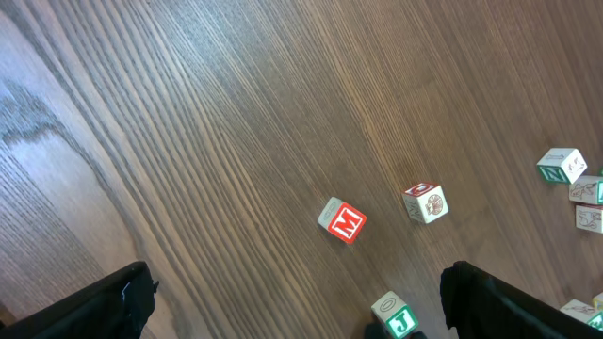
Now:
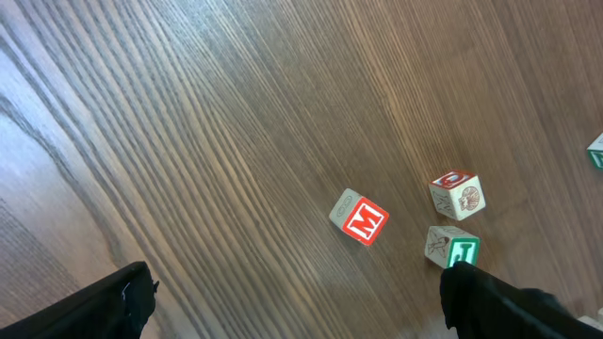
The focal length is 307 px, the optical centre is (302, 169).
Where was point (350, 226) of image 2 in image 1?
[334, 227]
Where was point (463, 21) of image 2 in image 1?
[424, 60]
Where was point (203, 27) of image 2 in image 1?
[215, 67]
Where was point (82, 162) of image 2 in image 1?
[116, 173]
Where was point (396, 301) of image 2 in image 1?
[377, 296]
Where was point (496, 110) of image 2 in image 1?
[456, 132]
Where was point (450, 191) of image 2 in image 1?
[418, 198]
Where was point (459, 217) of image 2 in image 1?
[426, 221]
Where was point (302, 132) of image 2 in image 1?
[295, 150]
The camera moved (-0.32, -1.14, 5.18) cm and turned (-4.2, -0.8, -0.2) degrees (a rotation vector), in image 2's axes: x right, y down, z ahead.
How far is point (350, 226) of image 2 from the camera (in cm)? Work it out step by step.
In image 1: (334, 227)
Lens distortion: small
With the camera's turn undone = (334, 227) rotated by (4.2, 0.8, 0.2) degrees = (338, 204)
Shift in y = 204 - 226 = -22 px
Pixels from centre = 204 - 169 = 35 px
Depth = (focal length · move down - pixels from centre · move ahead) / shift = (307 · (-1.14) - 35 · 5.18) / (-22) = (-349.98 - 181.3) / (-22) = -531.28 / (-22) = 24.1 cm
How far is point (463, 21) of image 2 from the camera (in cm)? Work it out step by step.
In image 1: (424, 60)
Lens distortion: small
With the camera's turn undone = (424, 60) rotated by (4.2, 0.8, 0.2) degrees = (433, 34)
Shift in x = 433 - 463 = -30 px
Pixels from centre = 433 - 302 = 131 px
Depth = (focal length · move right - pixels from centre · move ahead) / shift = (307 · (-0.32) - 131 · 5.18) / (-30) = (-98.24 - 678.58) / (-30) = -776.82 / (-30) = 25.9 cm
